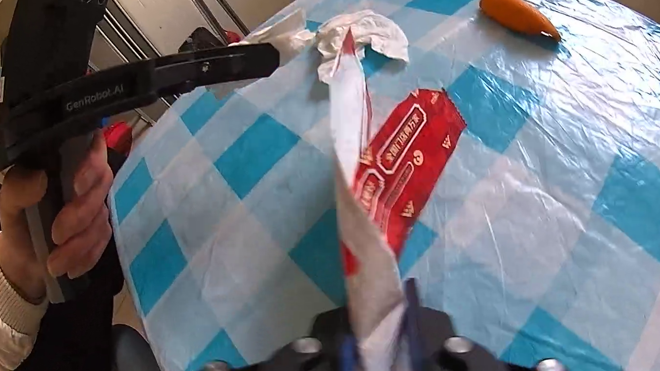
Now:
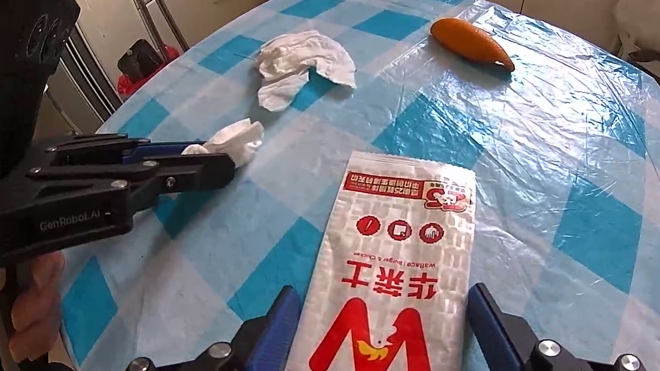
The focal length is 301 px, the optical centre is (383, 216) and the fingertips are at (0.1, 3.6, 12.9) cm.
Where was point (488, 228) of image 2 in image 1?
[530, 190]
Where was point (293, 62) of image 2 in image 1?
[349, 40]
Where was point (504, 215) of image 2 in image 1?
[545, 179]
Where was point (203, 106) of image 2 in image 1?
[266, 85]
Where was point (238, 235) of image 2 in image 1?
[301, 195]
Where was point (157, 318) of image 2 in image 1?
[223, 267]
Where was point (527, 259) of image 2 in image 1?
[566, 221]
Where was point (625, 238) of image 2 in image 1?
out of view
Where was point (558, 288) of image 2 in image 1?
[595, 252]
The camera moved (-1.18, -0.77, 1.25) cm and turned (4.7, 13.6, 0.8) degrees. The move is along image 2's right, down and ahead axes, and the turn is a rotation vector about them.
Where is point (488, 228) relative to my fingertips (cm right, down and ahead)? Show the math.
Same point in image 1: (530, 190)
Lens distortion: too large to triangulate
Estimated depth ≈ 13.8 cm
Right of the camera ≈ 5.1 cm
Down from the camera ≈ 0.6 cm
From the fingertips = (right, down, depth) − fingertips = (5.1, 0.6, 13.8) − (0.1, 3.6, 12.9) = (5.0, -3.0, 0.9) cm
Would closing now pinch that exact spot? no
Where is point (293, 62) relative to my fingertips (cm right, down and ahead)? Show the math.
Same point in image 1: (349, 40)
Lens distortion: too large to triangulate
Estimated depth ≈ 19.9 cm
Right of the camera ≈ -6.8 cm
Down from the camera ≈ -11.7 cm
From the fingertips = (right, down, depth) − fingertips = (-6.8, -11.7, 19.9) − (0.1, 3.6, 12.9) = (-6.9, -15.3, 7.0) cm
Would closing now pinch that exact spot? no
